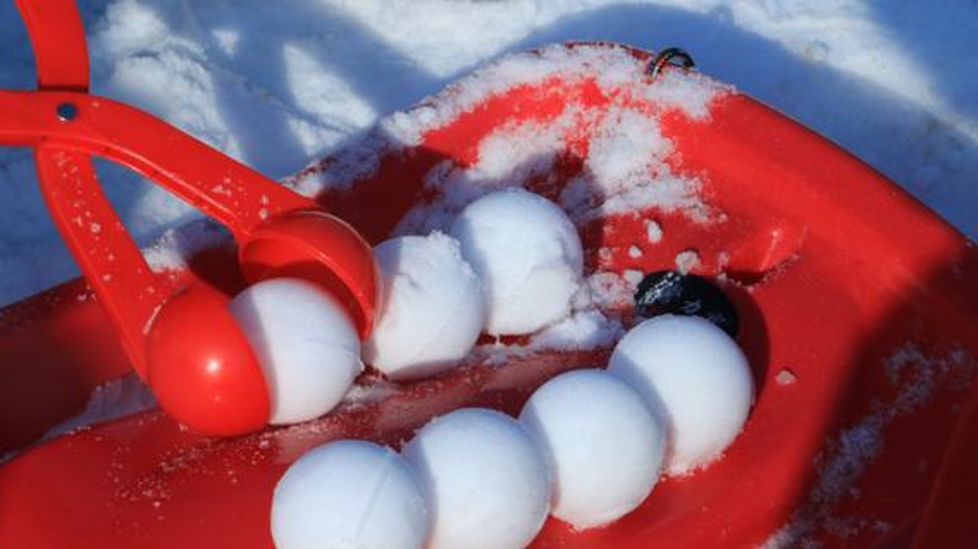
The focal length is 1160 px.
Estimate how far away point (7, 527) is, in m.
0.540
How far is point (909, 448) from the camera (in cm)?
59.4
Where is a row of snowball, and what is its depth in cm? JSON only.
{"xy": [515, 463], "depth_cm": 50.3}
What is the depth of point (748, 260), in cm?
68.2
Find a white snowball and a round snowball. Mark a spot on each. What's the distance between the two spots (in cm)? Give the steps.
White snowball: at (596, 444), depth ≈ 52.1 cm
Round snowball: at (689, 384), depth ≈ 55.0 cm
Difference across the image ≈ 5.4 cm
Depth difference = 55.0 - 52.1 = 2.9 cm
Straight-line distance = √(difference across the image² + depth difference²) = √(5.4² + 2.9²) = 6.1 cm
